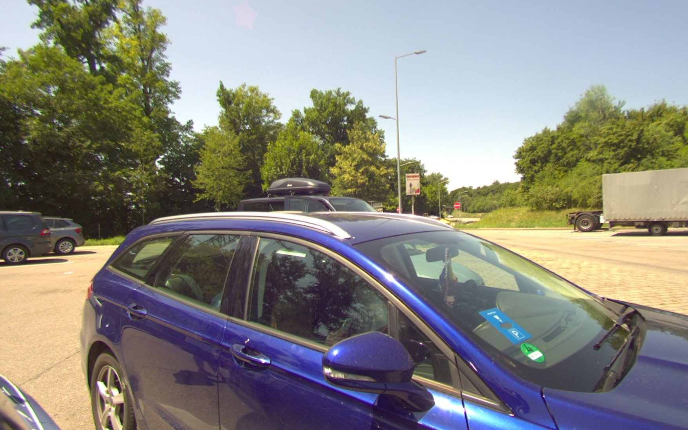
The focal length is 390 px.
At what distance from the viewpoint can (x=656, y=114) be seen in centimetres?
4083

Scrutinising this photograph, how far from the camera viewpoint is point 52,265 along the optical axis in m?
12.7

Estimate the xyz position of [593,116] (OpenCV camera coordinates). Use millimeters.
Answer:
(27109, -10452, 42967)

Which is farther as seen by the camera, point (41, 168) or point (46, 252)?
point (41, 168)

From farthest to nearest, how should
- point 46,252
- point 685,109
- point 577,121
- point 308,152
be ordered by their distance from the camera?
point 577,121, point 685,109, point 308,152, point 46,252

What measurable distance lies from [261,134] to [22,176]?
29.2 metres

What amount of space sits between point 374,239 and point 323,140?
235ft

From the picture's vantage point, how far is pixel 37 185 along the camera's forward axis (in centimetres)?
2459

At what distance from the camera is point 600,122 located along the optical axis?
4305 cm

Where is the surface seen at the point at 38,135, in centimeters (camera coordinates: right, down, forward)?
(-1718, -435, 2184)

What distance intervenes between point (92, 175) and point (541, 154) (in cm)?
4467

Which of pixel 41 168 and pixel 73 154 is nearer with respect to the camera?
pixel 41 168

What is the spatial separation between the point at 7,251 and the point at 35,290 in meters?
5.96

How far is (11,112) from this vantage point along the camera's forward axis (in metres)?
24.8

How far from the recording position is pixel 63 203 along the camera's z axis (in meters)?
26.2

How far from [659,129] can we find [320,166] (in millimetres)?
31178

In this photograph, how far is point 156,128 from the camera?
35.3 m

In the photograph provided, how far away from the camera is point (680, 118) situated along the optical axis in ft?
128

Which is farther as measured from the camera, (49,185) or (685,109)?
(685,109)

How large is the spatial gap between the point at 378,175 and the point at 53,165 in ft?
72.2

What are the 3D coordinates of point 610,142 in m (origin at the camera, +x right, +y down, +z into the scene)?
(25.33, -6.73, 37.56)

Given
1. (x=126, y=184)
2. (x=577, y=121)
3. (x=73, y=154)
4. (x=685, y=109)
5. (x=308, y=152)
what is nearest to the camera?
(x=73, y=154)

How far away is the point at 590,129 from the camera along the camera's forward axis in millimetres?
44026
